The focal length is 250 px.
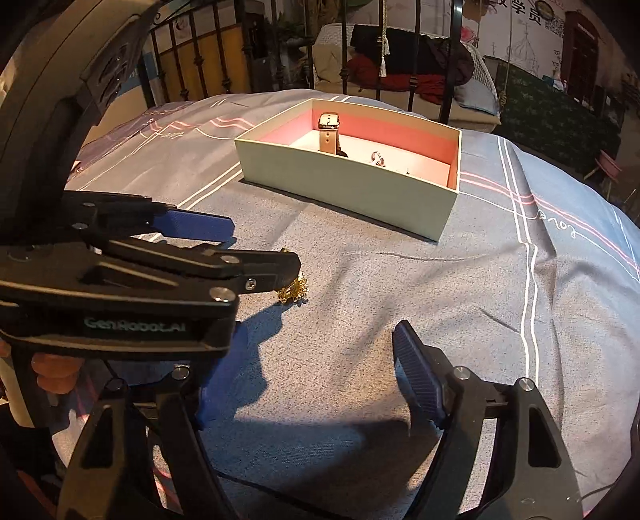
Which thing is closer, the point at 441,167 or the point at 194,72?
the point at 441,167

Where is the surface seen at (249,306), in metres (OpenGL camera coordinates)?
(-0.041, -0.028, -0.140)

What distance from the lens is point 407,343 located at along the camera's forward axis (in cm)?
9.8

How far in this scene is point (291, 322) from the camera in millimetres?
134

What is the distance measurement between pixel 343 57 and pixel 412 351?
0.842 m

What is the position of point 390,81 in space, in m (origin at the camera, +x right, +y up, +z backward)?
(0.366, 0.914, -0.987)

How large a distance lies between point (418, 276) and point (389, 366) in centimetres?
6.6

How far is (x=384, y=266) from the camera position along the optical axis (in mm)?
159

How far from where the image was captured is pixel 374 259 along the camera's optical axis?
6.46 inches

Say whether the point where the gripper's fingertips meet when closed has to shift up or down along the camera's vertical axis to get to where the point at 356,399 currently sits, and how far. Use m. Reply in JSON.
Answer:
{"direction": "down", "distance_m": 0.030}

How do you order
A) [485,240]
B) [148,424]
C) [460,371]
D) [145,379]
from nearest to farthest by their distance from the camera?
[148,424], [460,371], [145,379], [485,240]

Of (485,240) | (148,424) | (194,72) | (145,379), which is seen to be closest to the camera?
(148,424)

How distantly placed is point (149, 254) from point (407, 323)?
4.31 inches

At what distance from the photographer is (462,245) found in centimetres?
17.1

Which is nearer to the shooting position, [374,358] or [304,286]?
[374,358]

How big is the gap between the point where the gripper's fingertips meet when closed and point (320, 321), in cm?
0.5

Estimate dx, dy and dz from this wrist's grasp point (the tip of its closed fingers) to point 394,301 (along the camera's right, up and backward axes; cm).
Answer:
(4.3, 1.1, -1.0)

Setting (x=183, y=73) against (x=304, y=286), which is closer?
(x=304, y=286)

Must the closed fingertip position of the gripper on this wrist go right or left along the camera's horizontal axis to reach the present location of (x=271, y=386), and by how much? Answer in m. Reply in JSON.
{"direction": "left", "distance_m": 0.024}

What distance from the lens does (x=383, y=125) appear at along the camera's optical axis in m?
0.264

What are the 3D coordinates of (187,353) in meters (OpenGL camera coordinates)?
(-0.034, -0.024, -0.054)

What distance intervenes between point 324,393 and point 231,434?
2.01 inches

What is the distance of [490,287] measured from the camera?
13.8 centimetres

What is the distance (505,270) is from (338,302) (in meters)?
0.130

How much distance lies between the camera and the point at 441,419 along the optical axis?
0.059 m

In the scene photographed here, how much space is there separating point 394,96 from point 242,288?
1297 mm

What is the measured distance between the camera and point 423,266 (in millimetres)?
158
